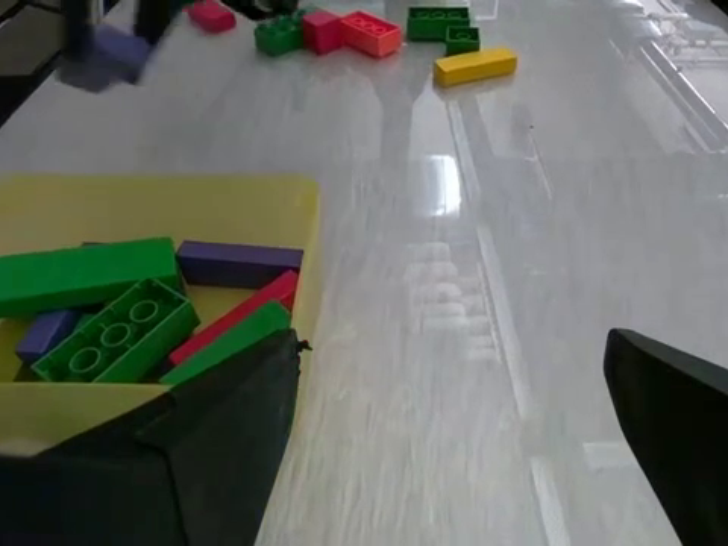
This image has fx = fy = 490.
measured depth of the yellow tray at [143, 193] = 284 mm.
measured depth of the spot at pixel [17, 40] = 2447 mm.
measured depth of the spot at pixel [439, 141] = 405 mm.
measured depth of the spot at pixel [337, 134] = 421 mm.
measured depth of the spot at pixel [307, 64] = 504 mm.
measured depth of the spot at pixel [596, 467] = 226 mm.
